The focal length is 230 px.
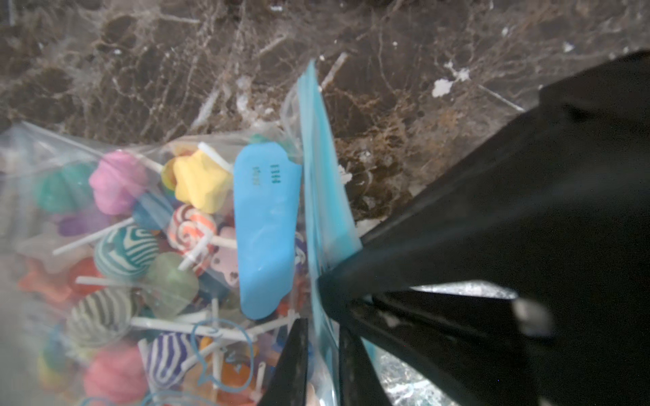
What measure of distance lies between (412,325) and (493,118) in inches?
4.09

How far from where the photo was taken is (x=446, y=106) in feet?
0.364

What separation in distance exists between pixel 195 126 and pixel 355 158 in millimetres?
76

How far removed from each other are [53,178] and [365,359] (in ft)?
0.438

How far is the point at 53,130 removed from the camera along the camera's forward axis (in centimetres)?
10.1

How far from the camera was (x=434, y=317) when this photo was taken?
0.069m

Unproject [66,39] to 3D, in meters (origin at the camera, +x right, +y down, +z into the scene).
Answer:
(-0.112, -0.068, 0.100)

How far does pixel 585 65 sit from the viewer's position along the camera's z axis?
0.373 feet

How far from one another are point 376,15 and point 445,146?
0.067 meters

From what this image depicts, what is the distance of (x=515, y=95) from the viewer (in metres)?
0.113

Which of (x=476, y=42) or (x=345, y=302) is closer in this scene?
(x=345, y=302)

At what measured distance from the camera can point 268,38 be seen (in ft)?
0.343

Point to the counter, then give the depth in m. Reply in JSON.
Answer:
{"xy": [141, 70], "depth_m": 0.102}

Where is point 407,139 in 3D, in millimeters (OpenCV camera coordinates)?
(42, -29, 111)

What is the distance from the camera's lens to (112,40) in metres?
0.101

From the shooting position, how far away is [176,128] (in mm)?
104
